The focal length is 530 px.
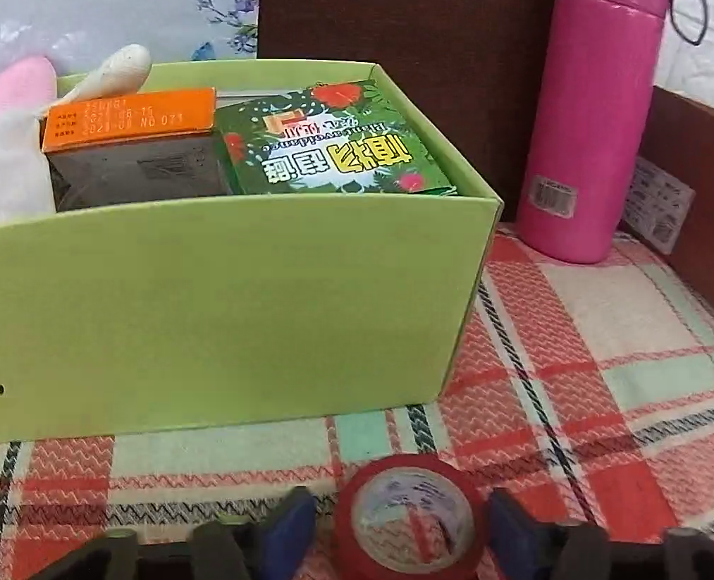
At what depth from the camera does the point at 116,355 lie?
0.146 metres

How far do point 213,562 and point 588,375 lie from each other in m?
0.188

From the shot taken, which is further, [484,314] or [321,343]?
[484,314]

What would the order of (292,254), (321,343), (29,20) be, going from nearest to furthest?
(292,254)
(321,343)
(29,20)

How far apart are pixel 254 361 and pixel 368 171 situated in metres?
0.067

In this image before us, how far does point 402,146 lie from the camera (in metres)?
0.163

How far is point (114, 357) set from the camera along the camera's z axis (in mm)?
146

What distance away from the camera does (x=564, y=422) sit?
19.4 cm

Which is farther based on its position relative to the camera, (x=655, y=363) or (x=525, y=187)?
(x=525, y=187)

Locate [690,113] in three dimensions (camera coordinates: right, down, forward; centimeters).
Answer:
(21.0, -12.4, 27.7)

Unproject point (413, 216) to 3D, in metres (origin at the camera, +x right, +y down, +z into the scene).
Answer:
(0.015, -0.020, 0.139)

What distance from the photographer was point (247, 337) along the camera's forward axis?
153 mm

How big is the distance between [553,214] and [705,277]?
11.0 cm

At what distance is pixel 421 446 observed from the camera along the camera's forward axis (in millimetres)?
180

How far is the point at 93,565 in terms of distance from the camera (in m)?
0.077

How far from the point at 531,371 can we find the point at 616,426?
0.044m

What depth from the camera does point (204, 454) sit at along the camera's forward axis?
16.7cm

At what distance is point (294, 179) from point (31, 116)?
0.119 m

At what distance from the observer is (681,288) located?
285 mm

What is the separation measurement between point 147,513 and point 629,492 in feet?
0.569

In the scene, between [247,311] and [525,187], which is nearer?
[247,311]

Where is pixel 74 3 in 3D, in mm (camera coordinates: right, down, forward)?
(-145, -152, 211)

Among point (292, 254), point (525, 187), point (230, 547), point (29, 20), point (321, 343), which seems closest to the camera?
point (230, 547)
